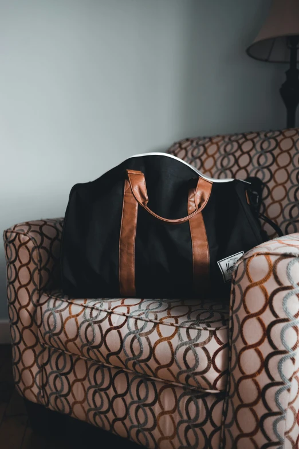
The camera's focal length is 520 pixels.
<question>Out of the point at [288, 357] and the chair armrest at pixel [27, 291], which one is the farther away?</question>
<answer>the chair armrest at pixel [27, 291]</answer>
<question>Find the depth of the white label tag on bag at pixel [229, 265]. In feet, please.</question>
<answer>roughly 4.1 feet</answer>
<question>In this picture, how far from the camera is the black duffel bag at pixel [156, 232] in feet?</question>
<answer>roughly 4.2 feet</answer>
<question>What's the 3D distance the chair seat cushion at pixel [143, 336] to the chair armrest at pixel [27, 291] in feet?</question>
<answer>roughly 1.2 feet</answer>
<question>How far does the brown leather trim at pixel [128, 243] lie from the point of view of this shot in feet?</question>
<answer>roughly 4.2 feet</answer>
